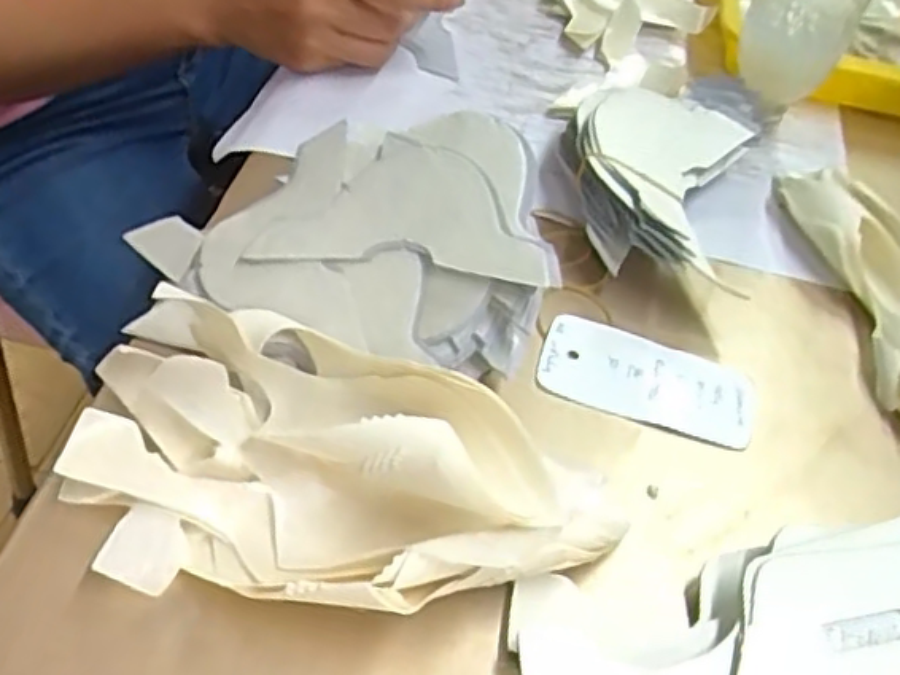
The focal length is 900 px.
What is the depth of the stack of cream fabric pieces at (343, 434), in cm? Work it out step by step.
Opposite edges: (97, 372), (622, 539)
True size: about 21.3 cm
Apparent size = sqrt((622 - 97)^2 + (539 - 372)^2) = 551 px
Distance from the camera = focal length * true size / apparent size = 900 * 21.3 / 551 = 34.8 cm
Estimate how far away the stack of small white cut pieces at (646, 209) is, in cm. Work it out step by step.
Opposite edges: (615, 89), (615, 273)
True size: about 10.2 cm
Apparent size = 273 - 89 = 184 px
Distance from the camera = focal length * true size / apparent size = 900 * 10.2 / 184 = 49.9 cm
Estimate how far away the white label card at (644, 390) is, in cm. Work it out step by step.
Opposite edges: (541, 349), (752, 417)
True size: about 10.7 cm
Apparent size = sqrt((752 - 541)^2 + (417 - 349)^2) = 222 px
Distance from the camera = focal length * true size / apparent size = 900 * 10.7 / 222 = 43.4 cm
